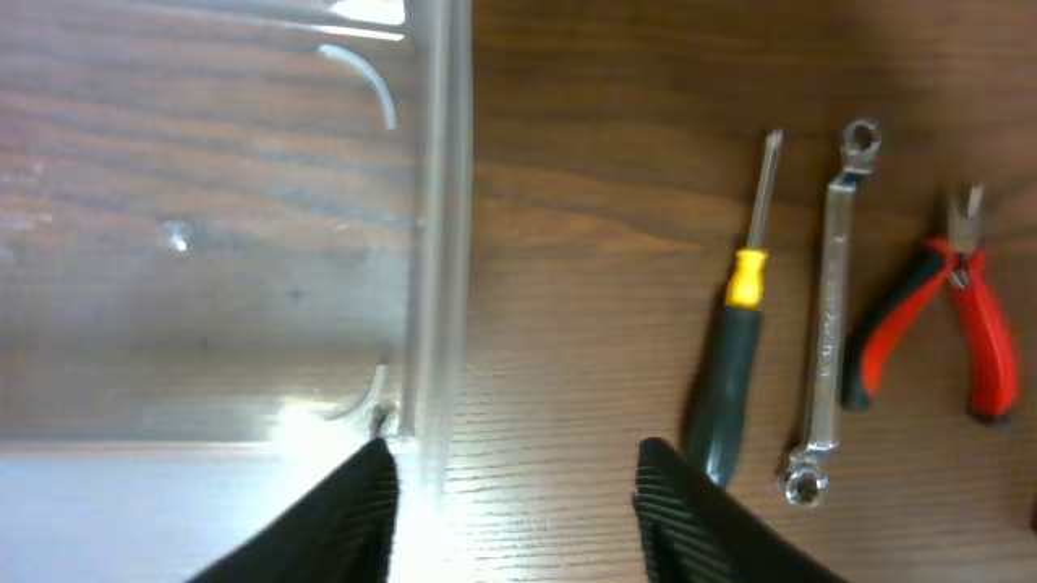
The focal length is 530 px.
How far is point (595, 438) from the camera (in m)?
0.219
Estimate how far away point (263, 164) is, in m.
0.193
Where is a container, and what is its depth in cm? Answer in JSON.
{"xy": [235, 131], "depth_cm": 19.1}
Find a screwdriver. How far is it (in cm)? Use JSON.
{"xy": [710, 446], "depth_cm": 20.9}
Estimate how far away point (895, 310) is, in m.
0.221
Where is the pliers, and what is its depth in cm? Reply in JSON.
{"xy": [951, 261], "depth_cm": 22.4}
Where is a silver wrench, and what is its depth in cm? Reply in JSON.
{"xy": [804, 478], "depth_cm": 22.9}
